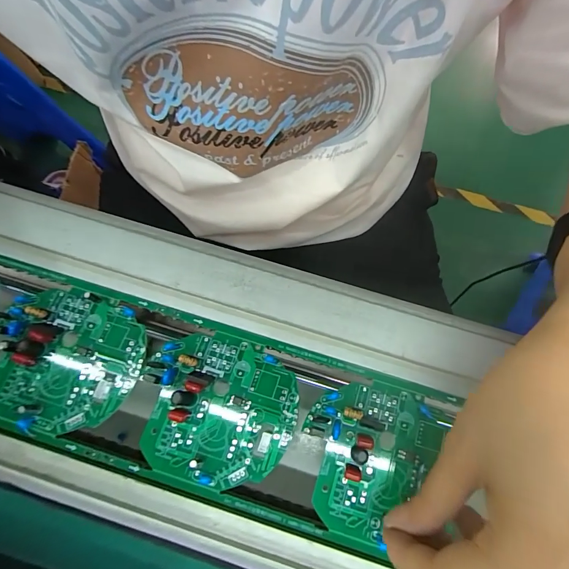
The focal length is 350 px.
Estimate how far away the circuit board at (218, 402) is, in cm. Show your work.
Opposite edges: (146, 423), (297, 422)
True span: about 9.1 cm
Span in pixels = sqrt((297 - 146)^2 + (423 - 422)^2) = 151 px
Depth = focal length * true span / span in pixels = 350 * 9.1 / 151 = 21.1 cm
